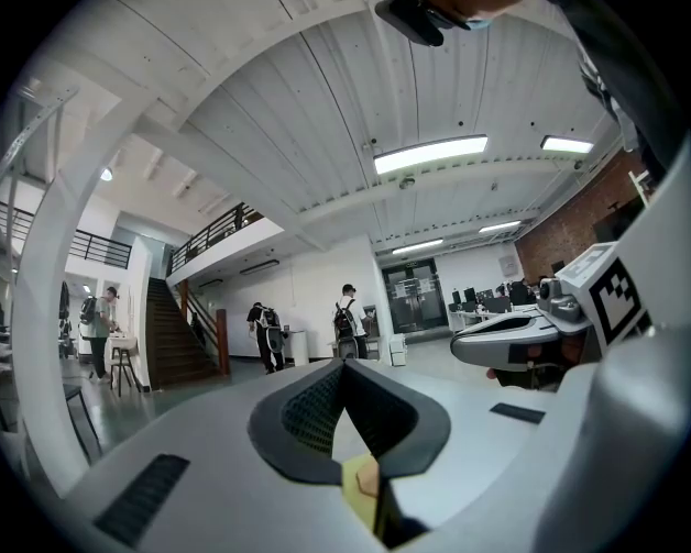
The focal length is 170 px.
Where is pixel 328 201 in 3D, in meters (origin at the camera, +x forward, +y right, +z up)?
(2.402, -0.259, 1.153)

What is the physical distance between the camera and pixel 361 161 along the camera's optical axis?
5.725ft

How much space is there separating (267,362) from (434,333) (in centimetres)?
452.1

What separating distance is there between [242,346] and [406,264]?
5385 mm

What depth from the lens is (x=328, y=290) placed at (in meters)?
3.531

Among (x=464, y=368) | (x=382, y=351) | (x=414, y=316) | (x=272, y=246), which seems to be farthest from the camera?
(x=414, y=316)

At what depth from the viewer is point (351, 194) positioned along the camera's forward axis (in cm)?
230.2

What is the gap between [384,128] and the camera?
52.60 inches

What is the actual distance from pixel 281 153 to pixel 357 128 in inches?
32.78

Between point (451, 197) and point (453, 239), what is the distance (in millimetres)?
1825

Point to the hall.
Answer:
(348,321)

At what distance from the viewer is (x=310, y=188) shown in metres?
2.075

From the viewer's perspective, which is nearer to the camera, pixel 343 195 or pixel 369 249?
pixel 343 195

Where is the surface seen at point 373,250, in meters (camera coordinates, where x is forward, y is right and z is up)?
(4.119, 0.710, 0.671)

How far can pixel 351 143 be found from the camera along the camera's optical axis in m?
1.495

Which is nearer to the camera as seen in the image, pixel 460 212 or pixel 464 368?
pixel 464 368

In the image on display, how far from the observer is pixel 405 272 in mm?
5041

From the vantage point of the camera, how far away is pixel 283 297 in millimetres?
3806
